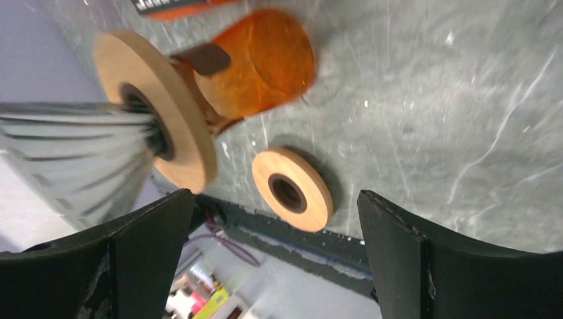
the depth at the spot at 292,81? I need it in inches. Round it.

Close to 10 in.

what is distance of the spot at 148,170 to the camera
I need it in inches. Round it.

It's roughly 8 in from the lens.

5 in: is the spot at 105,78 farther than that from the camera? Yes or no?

yes

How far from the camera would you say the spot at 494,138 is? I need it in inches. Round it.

Estimated at 8 in.

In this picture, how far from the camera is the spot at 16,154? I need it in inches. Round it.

Roughly 5 in from the viewpoint.

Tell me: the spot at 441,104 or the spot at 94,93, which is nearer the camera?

The spot at 441,104 is in front.

